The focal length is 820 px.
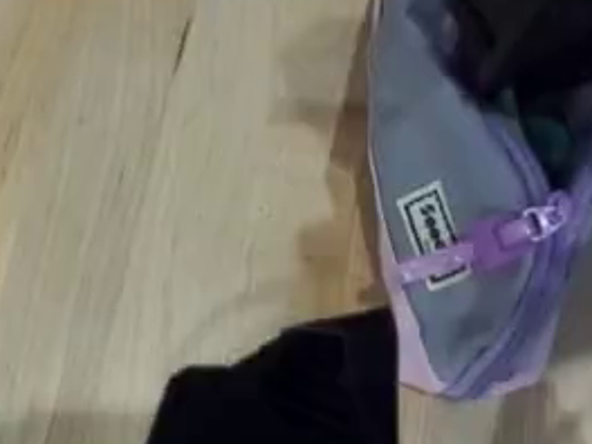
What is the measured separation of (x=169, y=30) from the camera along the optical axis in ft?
1.289

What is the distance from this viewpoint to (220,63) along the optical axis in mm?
390

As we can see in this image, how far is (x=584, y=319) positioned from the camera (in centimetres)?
36.9

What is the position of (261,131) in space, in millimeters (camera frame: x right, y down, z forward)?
(-15, -41, 382)

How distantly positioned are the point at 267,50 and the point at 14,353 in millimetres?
175

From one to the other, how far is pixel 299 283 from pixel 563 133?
0.130m

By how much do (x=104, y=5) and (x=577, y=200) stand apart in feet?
0.763

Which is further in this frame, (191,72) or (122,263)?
(191,72)

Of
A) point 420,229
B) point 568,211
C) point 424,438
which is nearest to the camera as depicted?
point 568,211

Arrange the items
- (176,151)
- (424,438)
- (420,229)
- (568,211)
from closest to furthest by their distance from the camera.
(568,211) < (420,229) < (424,438) < (176,151)

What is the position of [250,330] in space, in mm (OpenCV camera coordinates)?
(-19, 47, 353)

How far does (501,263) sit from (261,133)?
0.140 metres

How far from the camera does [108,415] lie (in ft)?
1.106

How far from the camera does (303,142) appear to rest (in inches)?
15.05

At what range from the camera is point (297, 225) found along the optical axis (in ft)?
1.213

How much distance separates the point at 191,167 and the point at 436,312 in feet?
0.426

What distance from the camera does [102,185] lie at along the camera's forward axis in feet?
1.204

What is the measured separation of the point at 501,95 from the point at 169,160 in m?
0.154

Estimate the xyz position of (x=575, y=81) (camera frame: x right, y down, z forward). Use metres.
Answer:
(0.106, -0.053, 0.304)

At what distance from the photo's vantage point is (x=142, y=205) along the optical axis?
0.366m

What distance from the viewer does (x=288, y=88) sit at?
39.0 cm

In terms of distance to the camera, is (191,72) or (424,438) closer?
(424,438)
